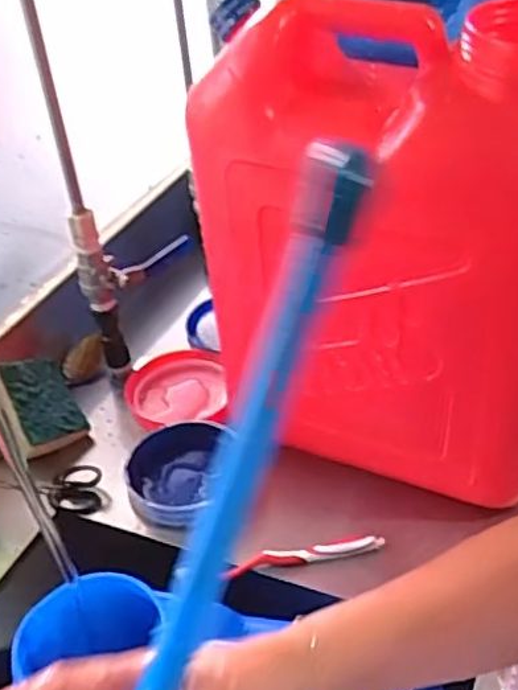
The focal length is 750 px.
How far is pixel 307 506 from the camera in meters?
0.711

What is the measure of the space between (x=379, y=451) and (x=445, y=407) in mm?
92

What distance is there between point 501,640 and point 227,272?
0.358 m

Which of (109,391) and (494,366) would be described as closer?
(494,366)

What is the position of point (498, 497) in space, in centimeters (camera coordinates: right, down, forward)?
(22.3, 14.1, 67.2)

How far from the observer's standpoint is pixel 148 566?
2.297 feet

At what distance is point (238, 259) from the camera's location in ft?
2.025

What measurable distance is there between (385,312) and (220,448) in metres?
0.275

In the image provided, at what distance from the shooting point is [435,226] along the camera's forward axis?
520mm

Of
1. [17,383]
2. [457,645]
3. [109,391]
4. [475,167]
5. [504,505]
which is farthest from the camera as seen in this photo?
[109,391]

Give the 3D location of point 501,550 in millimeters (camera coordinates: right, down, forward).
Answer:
(142, 120, 420)

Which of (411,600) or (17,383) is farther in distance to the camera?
(17,383)

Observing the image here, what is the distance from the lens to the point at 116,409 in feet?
2.940

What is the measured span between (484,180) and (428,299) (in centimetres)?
10.2

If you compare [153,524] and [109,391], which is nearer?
[153,524]

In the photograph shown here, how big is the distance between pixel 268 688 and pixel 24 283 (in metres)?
0.710

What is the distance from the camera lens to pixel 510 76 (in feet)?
1.536

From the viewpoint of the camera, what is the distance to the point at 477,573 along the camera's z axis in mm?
413

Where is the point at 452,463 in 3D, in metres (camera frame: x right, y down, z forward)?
(0.173, 0.105, 0.652)

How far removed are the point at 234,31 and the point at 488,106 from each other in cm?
21.5

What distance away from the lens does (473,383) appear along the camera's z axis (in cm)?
60.1

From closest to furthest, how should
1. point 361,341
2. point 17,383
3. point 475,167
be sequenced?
point 475,167, point 361,341, point 17,383

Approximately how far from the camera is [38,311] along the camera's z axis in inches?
33.70
